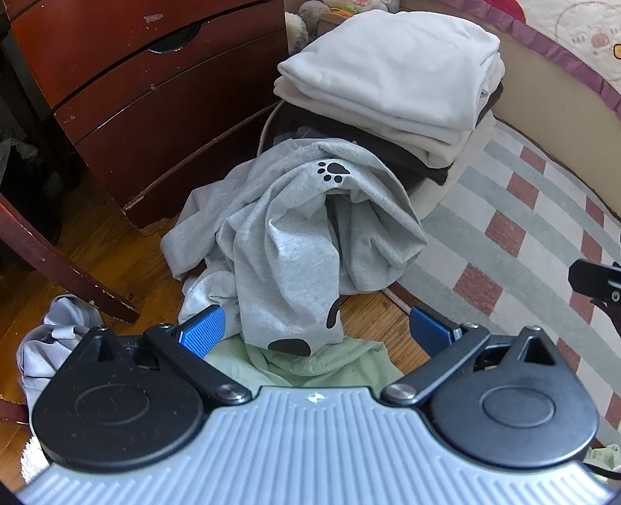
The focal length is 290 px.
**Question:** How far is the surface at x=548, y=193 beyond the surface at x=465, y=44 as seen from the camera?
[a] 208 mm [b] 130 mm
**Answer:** b

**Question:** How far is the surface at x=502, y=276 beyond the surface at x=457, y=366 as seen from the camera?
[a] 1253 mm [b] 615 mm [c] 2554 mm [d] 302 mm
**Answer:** d

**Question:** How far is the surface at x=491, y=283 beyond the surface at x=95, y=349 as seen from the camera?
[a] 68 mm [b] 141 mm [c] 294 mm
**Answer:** c

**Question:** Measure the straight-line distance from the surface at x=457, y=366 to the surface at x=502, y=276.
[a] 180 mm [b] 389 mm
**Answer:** b

